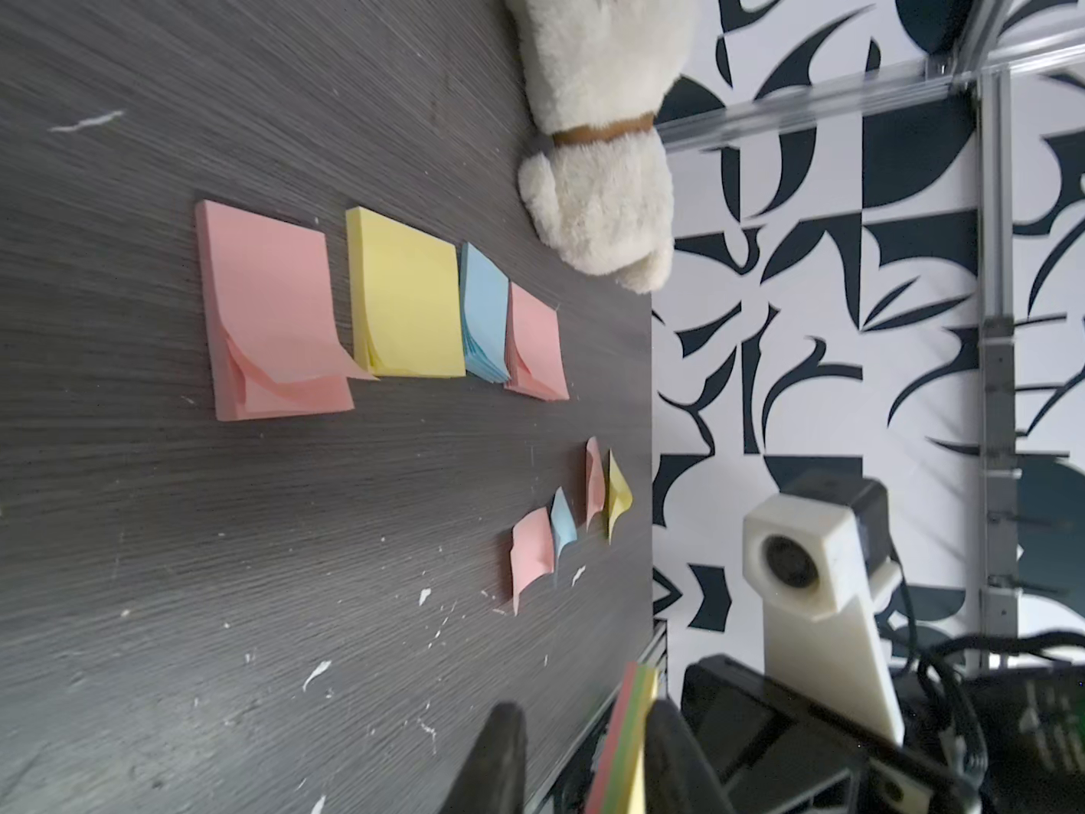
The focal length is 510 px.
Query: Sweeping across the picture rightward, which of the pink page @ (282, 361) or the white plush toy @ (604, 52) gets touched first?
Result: the pink page
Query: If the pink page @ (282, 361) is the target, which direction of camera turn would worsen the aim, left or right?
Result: right
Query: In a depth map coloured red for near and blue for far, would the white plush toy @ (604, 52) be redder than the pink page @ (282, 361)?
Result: no
